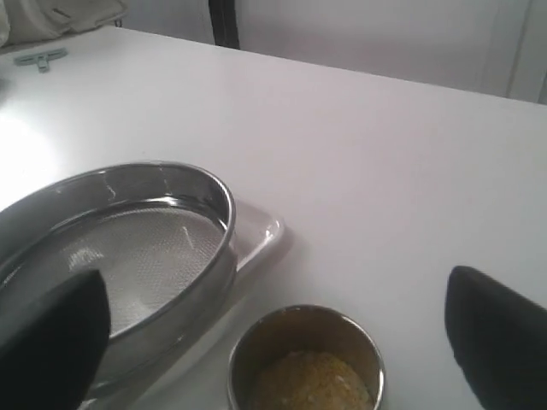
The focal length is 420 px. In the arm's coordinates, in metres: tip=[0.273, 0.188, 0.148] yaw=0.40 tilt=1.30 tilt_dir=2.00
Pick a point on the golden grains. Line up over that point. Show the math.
Golden grains: at (312, 380)
Going straight down, the gripper lands: below the picture
Gap right in the picture ≈ 0.011 m
Gap up in the picture ≈ 0.040 m
Picture right, in the arm's axes = (cos(yaw), sin(yaw)) = (cos(0.40), sin(0.40)) = (0.921, 0.389)
Picture up, in the arm's axes = (-sin(yaw), cos(yaw)) = (-0.389, 0.921)
Move = gap right × picture right + gap up × picture up = 0.011 × (0.921, 0.389) + 0.040 × (-0.389, 0.921) = (-0.005, 0.041) m
Goal = tip + move = (0.273, 0.188) + (-0.005, 0.041) = (0.268, 0.229) m
Distance to move = √((-0.005)² + 0.041²) = 0.041 m
Lined up before the move (within 0.02 m)? 0.041 ≥ 0.02, so no
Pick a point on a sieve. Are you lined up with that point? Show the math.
Sieve: at (214, 256)
Going straight down, the gripper lands: below the picture
Gap right in the picture ≈ -0.044 m
Gap up in the picture ≈ 0.114 m
Picture right, in the arm's axes = (cos(yaw), sin(yaw)) = (cos(0.40), sin(0.40)) = (0.921, 0.389)
Picture up, in the arm's axes = (-sin(yaw), cos(yaw)) = (-0.389, 0.921)
Move = gap right × picture right + gap up × picture up = -0.044 × (0.921, 0.389) + 0.114 × (-0.389, 0.921) = (-0.085, 0.088) m
Goal = tip + move = (0.273, 0.188) + (-0.085, 0.088) = (0.188, 0.276) m
Distance to move = √((-0.085)² + 0.088²) = 0.122 m
Lined up (within 0.02 m)? 0.122 ≥ 0.02, so no
